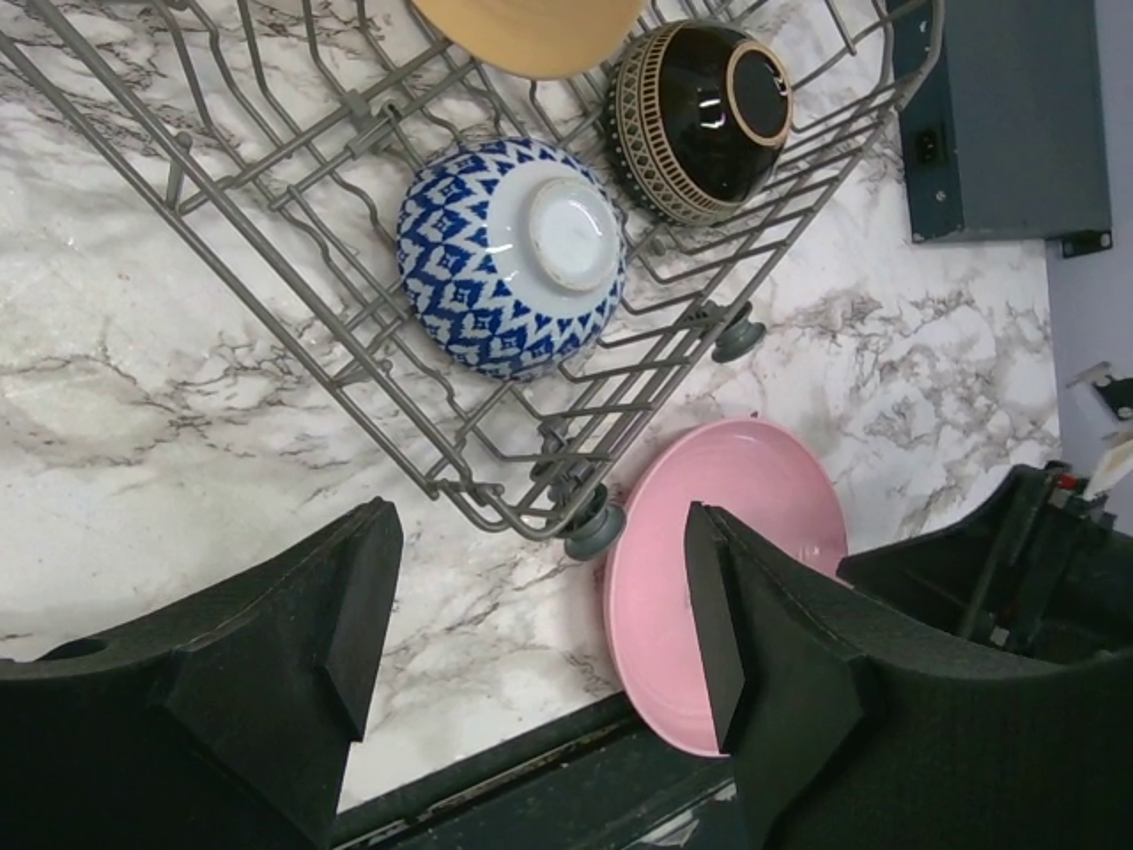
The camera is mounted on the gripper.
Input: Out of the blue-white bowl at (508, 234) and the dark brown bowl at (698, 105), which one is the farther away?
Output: The dark brown bowl is the more distant one.
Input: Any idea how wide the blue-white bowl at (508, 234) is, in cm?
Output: About 10.0 centimeters.
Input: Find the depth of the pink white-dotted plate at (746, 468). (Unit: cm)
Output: Close to 45.3 centimeters.
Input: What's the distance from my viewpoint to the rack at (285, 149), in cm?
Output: 29.6 centimeters, roughly.
